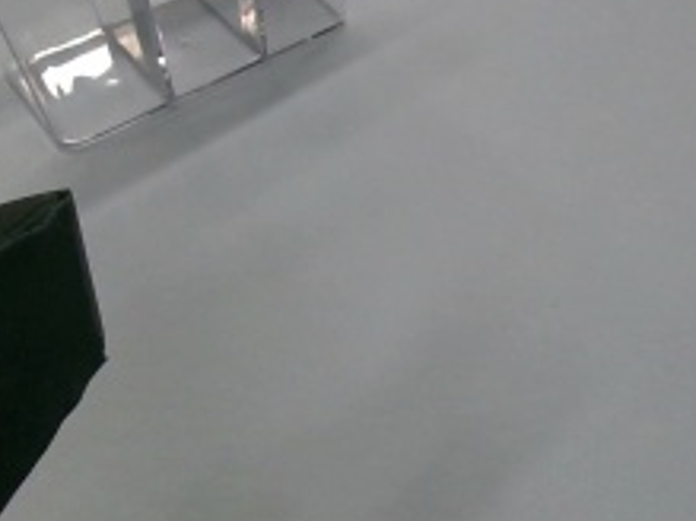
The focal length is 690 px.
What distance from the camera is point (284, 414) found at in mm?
194

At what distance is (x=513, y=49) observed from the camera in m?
0.287

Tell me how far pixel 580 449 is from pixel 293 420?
0.080 m

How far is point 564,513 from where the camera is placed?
175mm

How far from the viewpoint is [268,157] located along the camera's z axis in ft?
0.828

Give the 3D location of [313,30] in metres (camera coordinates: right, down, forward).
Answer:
(-0.014, -0.094, 0.286)

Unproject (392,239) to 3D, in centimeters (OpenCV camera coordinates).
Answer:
(1.5, -0.7, 22.9)

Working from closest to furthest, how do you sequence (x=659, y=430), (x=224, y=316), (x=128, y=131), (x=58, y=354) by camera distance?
(x=58, y=354) < (x=659, y=430) < (x=224, y=316) < (x=128, y=131)

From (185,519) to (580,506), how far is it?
0.103m

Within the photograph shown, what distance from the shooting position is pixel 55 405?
81 millimetres

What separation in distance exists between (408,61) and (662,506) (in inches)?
7.50

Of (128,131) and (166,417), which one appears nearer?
(166,417)

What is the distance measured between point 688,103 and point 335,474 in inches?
7.93

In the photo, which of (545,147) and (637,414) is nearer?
(637,414)

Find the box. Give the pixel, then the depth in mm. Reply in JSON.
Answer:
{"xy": [147, 11], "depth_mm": 236}

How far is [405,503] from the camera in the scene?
178 mm

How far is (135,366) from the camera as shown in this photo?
20.4cm

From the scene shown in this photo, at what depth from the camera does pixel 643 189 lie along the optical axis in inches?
9.49
